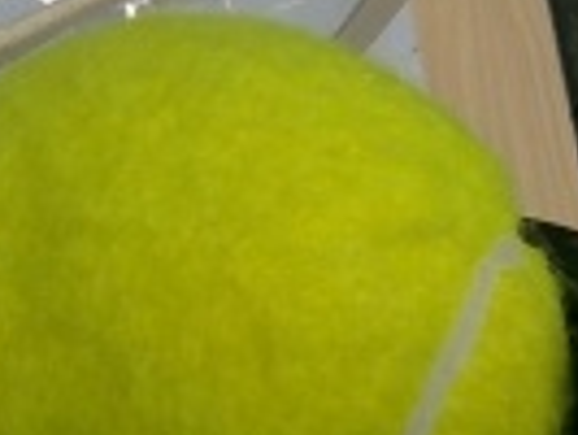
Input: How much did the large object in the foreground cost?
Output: Can't tell from the photo
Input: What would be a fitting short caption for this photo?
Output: Close-up of a fuzzy yellow-green tennis ball
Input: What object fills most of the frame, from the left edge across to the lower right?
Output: A tennis ball
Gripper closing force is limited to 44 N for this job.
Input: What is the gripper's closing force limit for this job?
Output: The closing force is limited to 44 N.
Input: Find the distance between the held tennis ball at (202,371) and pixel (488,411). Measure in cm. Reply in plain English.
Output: I get 2.2 centimetres.
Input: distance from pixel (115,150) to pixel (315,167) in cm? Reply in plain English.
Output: 1.5 centimetres or so.
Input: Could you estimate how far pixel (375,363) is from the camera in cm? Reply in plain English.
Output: 6.8 centimetres, roughly.
